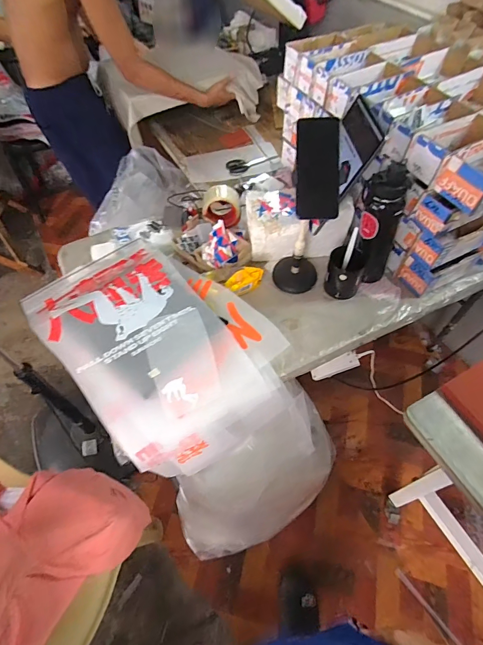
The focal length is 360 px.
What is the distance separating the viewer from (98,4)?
1067mm

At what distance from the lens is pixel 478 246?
2.835ft

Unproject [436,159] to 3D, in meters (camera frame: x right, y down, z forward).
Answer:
(0.353, -0.295, 0.653)

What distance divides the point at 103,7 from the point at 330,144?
959 mm

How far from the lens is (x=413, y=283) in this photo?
867mm

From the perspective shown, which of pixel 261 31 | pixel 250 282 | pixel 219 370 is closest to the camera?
pixel 219 370

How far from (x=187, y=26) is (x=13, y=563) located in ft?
8.290

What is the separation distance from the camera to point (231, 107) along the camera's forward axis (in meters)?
1.406

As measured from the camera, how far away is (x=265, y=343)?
750 millimetres

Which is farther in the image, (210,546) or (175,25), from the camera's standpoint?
(175,25)

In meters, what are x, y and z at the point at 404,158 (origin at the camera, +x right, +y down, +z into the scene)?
(0.326, -0.328, 0.723)

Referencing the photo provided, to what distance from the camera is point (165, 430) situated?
26.56 inches

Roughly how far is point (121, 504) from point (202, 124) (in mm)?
1334

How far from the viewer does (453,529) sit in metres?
1.066

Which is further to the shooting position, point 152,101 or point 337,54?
point 152,101

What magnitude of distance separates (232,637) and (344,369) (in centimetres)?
95.1

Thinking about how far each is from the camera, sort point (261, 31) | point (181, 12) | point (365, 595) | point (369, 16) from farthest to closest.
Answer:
point (181, 12), point (261, 31), point (369, 16), point (365, 595)

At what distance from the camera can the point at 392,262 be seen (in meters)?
0.886

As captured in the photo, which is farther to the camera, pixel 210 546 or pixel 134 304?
pixel 210 546

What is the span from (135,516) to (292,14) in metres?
1.750

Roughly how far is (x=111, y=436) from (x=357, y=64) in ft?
3.312

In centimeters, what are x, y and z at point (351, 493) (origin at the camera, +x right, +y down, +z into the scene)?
(40.9, 63.1, 133.6)

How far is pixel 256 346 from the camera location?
74.0 centimetres
